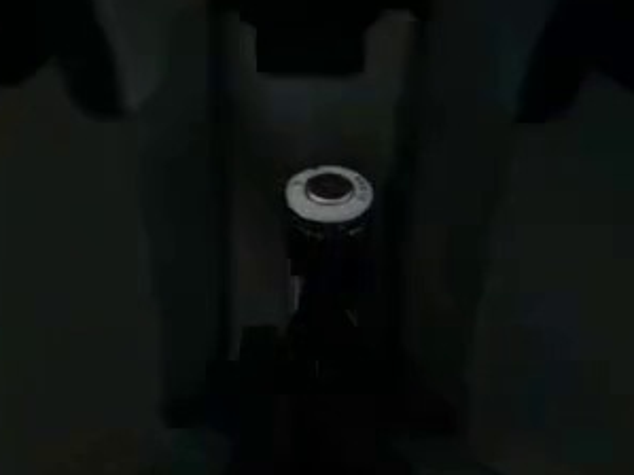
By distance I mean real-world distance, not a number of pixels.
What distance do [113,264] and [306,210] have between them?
213 millimetres

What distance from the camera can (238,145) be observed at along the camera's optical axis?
303 millimetres

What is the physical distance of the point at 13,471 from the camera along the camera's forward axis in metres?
0.245

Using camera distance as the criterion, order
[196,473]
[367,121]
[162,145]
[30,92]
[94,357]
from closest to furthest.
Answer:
[196,473] → [162,145] → [94,357] → [367,121] → [30,92]

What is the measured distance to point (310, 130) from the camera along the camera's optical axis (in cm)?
30.1

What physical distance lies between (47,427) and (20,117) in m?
0.165

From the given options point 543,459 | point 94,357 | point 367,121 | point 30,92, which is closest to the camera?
point 543,459

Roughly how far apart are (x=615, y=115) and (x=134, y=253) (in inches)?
7.84

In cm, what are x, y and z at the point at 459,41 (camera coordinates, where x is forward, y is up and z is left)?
(8.9, 2.4, -1.7)

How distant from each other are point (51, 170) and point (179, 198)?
258 millimetres

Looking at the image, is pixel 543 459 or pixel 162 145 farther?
pixel 543 459

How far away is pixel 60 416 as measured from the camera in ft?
0.832

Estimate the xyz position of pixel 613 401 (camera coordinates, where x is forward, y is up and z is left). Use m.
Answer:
(0.235, -0.052, -0.093)

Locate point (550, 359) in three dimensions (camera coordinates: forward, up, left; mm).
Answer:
(244, -41, -77)

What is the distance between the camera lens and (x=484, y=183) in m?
0.085

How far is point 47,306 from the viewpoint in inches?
10.92

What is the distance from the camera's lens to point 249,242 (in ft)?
0.907

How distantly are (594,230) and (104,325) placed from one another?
0.188m

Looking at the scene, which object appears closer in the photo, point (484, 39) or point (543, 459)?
point (484, 39)

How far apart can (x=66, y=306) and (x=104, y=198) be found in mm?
53

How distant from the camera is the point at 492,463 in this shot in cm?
22.9

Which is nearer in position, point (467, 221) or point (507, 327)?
point (467, 221)

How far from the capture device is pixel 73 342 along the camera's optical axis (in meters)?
0.268
